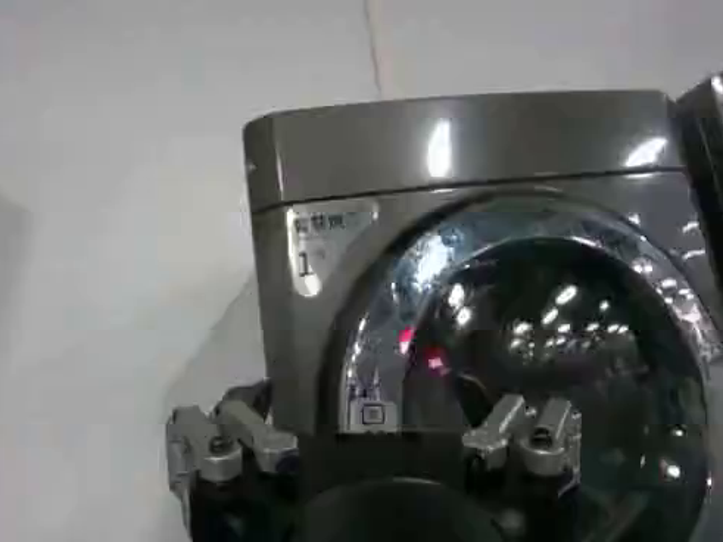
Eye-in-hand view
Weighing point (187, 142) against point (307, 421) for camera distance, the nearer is point (307, 421).
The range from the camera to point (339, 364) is 60.5cm.
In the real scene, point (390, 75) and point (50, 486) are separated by 156.5cm, point to point.
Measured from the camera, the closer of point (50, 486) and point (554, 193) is point (554, 193).
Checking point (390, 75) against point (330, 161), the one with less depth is point (330, 161).
